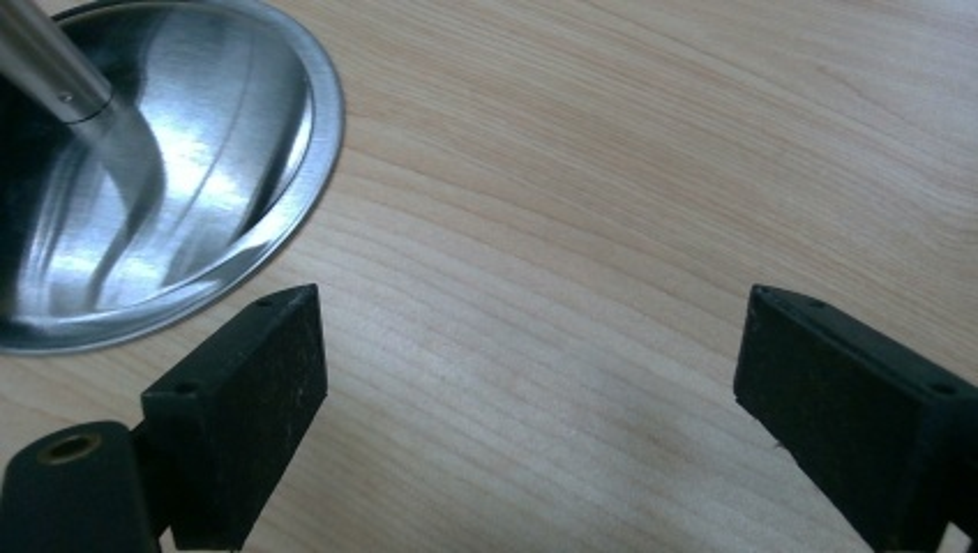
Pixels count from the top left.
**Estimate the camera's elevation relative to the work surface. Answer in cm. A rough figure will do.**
The camera is at 13 cm.

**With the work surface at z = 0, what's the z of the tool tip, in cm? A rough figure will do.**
The tips are 3 cm up.

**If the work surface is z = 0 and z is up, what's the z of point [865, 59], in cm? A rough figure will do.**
It's 0 cm up.

